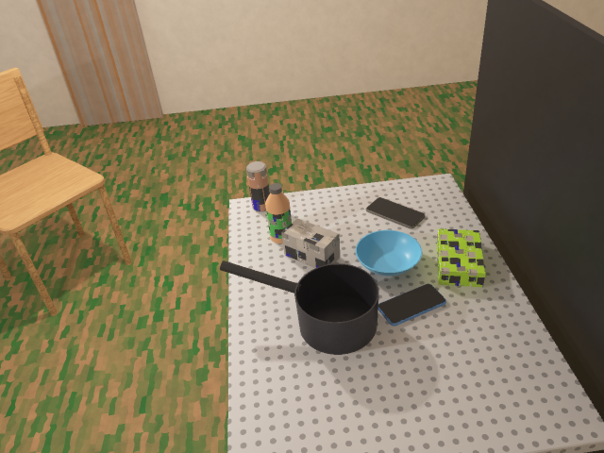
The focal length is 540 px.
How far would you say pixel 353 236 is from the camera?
1372 mm

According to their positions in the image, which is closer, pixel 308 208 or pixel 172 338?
pixel 308 208

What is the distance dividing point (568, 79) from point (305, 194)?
0.756 m

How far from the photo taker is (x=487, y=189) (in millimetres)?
1439

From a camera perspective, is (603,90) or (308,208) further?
(308,208)

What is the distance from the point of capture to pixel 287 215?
133.1 cm

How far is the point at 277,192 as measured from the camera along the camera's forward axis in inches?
51.06

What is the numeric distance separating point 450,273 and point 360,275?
20.8 centimetres

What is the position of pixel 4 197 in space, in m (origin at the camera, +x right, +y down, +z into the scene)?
(-1.177, -0.113, 2.172)

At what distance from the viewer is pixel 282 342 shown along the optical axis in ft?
3.659

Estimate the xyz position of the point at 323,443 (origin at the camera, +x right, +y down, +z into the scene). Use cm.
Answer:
(3.7, 37.4, 93.0)

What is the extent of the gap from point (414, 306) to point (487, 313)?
0.152 m

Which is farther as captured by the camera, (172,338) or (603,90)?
(172,338)

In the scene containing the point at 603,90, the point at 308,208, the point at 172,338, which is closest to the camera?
the point at 603,90

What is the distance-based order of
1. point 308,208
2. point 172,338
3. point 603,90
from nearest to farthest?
1. point 603,90
2. point 308,208
3. point 172,338

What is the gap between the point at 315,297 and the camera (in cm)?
118.7

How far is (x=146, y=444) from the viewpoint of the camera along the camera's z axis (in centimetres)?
177.1

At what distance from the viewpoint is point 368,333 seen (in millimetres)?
1074

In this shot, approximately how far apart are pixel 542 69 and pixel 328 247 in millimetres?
585

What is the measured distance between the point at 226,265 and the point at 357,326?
0.303m

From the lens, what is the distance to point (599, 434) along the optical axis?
899 millimetres

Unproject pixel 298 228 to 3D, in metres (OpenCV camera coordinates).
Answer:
(-0.007, 0.006, 1.292)

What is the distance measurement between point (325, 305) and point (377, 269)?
6.53 inches
